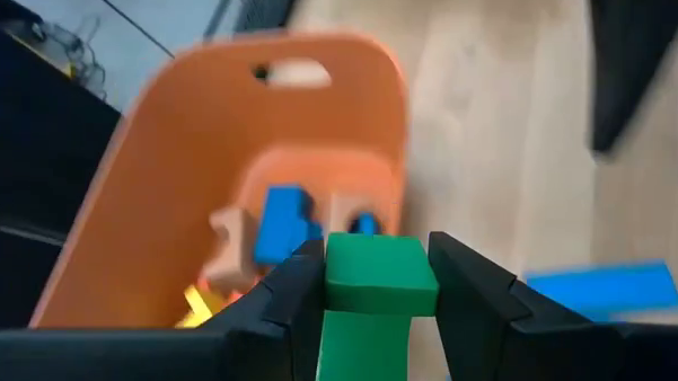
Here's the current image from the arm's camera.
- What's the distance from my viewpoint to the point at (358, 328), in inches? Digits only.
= 4.0
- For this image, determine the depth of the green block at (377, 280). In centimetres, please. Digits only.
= 9.1
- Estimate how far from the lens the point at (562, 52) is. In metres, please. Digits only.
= 0.295
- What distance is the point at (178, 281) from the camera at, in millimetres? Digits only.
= 285
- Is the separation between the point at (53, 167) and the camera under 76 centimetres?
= no
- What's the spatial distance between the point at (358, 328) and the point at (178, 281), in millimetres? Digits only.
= 228
